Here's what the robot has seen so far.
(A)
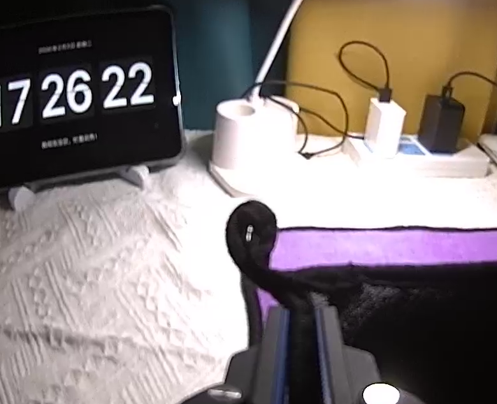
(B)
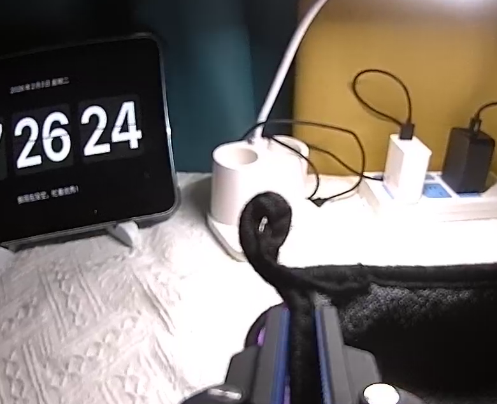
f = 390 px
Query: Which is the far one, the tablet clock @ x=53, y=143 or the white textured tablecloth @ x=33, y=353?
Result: The tablet clock.
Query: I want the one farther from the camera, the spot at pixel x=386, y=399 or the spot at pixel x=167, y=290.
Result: The spot at pixel x=167, y=290.
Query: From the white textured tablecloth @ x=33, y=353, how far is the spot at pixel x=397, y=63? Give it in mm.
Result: 414 mm.
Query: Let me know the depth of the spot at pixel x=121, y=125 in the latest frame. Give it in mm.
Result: 350 mm.
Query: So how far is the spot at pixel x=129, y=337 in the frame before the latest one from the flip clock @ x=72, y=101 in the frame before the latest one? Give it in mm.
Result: 262 mm.
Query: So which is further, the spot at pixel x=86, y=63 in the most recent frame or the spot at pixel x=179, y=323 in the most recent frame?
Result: The spot at pixel x=86, y=63 in the most recent frame.
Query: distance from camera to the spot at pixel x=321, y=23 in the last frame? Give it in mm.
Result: 354 mm.
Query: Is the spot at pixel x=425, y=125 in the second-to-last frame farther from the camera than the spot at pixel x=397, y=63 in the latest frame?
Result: Yes.
